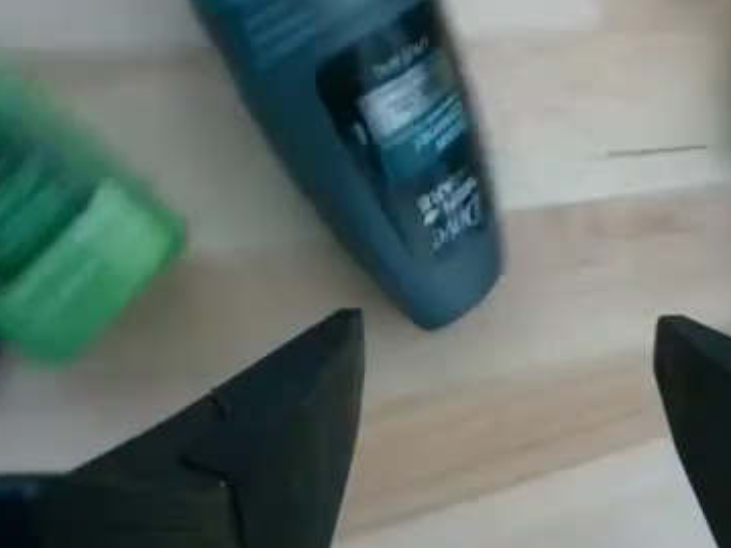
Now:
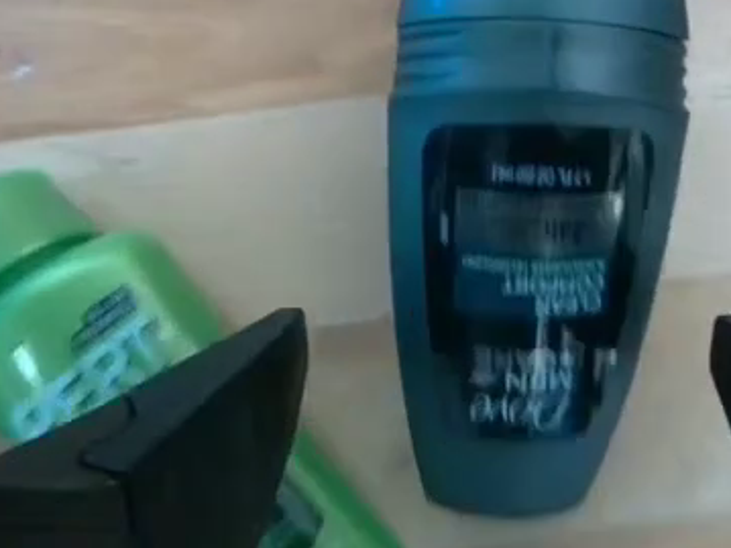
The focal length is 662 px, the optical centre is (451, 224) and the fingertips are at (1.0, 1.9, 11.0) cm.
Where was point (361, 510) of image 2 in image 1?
[131, 183]
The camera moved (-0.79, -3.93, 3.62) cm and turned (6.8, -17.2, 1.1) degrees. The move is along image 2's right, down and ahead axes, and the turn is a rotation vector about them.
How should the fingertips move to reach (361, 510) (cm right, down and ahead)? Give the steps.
In image 1: (131, 183)
Lens distortion: small
With the camera's turn undone = (131, 183) rotated by (-6.8, 17.2, -1.1) degrees = (351, 266)
Disparity in y = 266 − 510 = -244 px
Pixels from centre = 266 − 224 = 42 px
Depth = (focal length × move down − pixels from centre × move ahead) / disparity = (662 × (-3.93) − 42 × 3.62) / (-244) = (-2601.66 − 152.04) / (-244) = -2753.7 / (-244) = 11.3 cm
Right of the camera = (x − centre x) × depth / focal length = (361 − 451) × 11.3 / 662 = -1.5 cm
Down from the camera = (y − centre y) × depth / focal length = (510 − 224) × 11.3 / 662 = 4.9 cm
From the fingertips = (right, down, depth) − fingertips = (-1.5, 4.9, 11.3) − (1.0, 1.9, 11.0) = (-2.5, 3.0, 0.3) cm
Between the fingers? no
